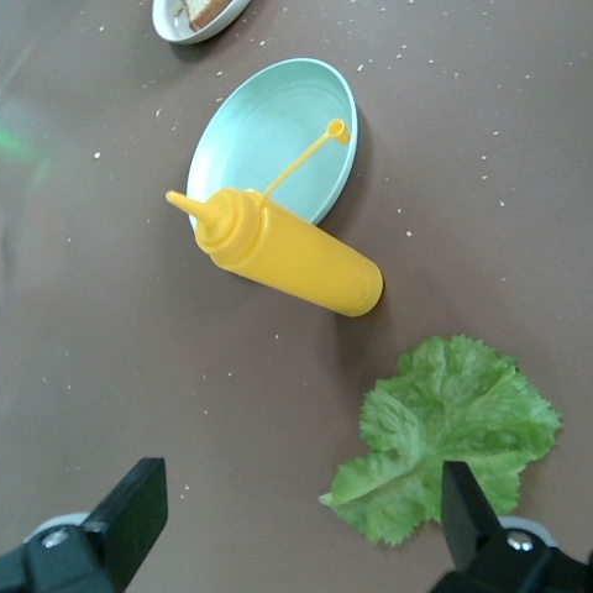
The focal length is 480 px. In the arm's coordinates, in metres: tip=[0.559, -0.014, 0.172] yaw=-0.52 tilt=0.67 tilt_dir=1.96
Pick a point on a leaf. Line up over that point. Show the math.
Leaf: at (449, 439)
Where the gripper would land: (464, 452)
Offset right in the image ≈ -0.007 m
Offset up in the image ≈ 0.009 m
Image right, in the arm's axes = (cos(yaw), sin(yaw)) = (cos(-0.52), sin(-0.52)) = (0.868, -0.497)
Image up, in the arm's axes = (-sin(yaw), cos(yaw)) = (0.497, 0.868)
Move = offset right · image right + offset up · image up = -0.007 · (0.868, -0.497) + 0.009 · (0.497, 0.868) = (-0.002, 0.011) m
Goal = tip + move = (0.559, -0.014) + (-0.002, 0.011) = (0.557, -0.003) m
Distance to move = √((-0.002)² + 0.011²) = 0.011 m
Lined up before the move (within 0.02 m)? 0.011 < 0.02, so yes
